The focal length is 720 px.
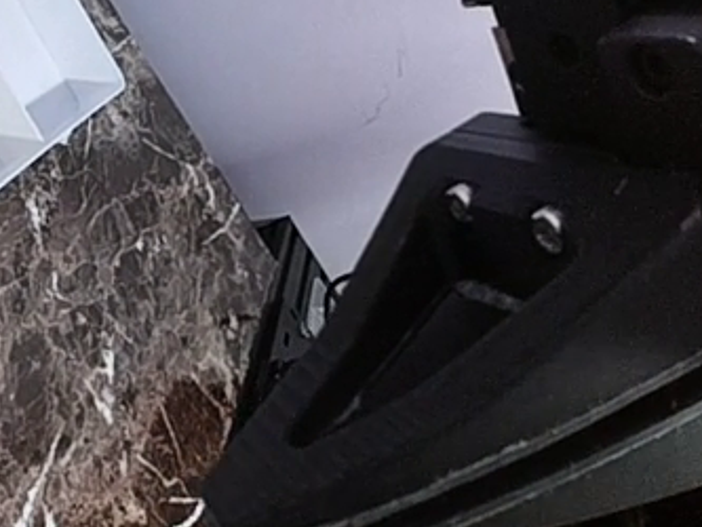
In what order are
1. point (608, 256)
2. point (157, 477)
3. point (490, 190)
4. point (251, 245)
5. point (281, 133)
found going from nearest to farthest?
point (608, 256), point (490, 190), point (157, 477), point (251, 245), point (281, 133)

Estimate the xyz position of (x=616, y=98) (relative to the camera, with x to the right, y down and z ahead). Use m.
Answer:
(0.038, -0.023, 0.096)

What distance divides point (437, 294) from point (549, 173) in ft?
0.098

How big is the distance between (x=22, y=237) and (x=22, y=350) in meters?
0.063

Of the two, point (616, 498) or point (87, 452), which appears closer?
point (616, 498)

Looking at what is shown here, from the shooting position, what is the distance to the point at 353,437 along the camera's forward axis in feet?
0.311

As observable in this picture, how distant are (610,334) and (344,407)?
0.043 meters

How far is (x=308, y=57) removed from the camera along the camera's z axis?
0.611 metres

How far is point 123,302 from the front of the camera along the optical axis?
410mm

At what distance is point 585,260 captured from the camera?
0.092 m

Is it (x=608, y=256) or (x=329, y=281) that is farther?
(x=329, y=281)

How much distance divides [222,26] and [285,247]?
0.209m

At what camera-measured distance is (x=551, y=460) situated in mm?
96

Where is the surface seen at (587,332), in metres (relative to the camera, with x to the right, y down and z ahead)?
(0.030, 0.009, 0.087)

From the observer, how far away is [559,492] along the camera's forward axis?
0.097 meters

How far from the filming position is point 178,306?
46.4cm

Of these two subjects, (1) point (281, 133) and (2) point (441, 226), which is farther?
(1) point (281, 133)

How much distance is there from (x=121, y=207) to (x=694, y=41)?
406 millimetres

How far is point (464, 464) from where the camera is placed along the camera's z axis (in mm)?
91

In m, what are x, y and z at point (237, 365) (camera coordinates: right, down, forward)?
(-0.080, 0.073, 0.509)

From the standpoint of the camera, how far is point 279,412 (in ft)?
0.350

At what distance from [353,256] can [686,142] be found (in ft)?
2.115

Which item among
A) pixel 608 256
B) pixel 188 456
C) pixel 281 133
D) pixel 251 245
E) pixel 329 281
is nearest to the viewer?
pixel 608 256
